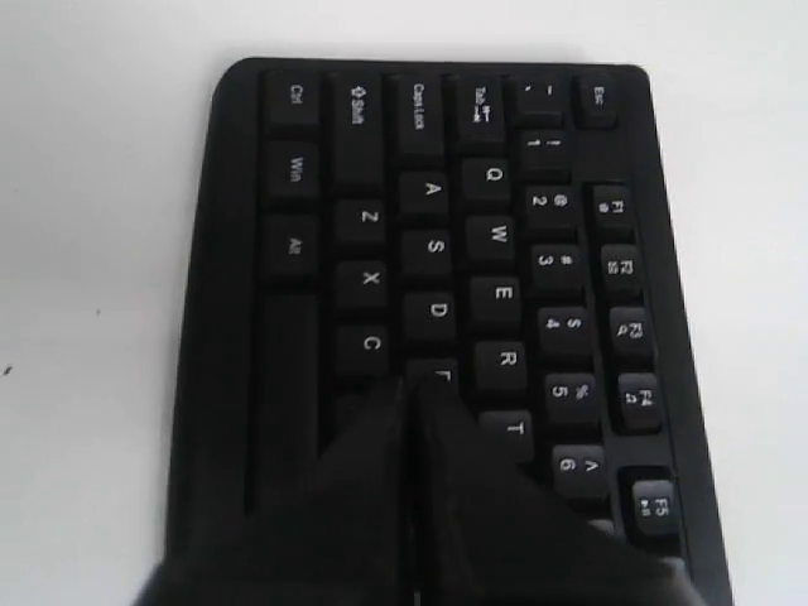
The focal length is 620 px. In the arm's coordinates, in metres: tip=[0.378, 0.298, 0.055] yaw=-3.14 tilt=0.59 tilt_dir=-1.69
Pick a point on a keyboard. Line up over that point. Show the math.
Keyboard: at (456, 221)
Going straight down, the gripper lands at: (384, 441)
Error right in the picture ≈ 0.019 m
Error up in the picture ≈ 0.064 m
Picture right, in the arm's axes = (cos(yaw), sin(yaw)) = (cos(-3.14), sin(-3.14)) = (-1.000, -0.002)
Picture up, in the arm's axes = (-sin(yaw), cos(yaw)) = (0.002, -1.000)
Move = error right · picture right + error up · picture up = 0.019 · (-1.000, -0.002) + 0.064 · (0.002, -1.000) = (-0.019, -0.064) m
Target = tip + move = (0.378, 0.298) + (-0.019, -0.064) = (0.359, 0.234) m
Distance to move = √((-0.019)² + (-0.064)²) = 0.067 m
Lined up before the move (within 0.02 m)? 0.067 ≥ 0.02, so no
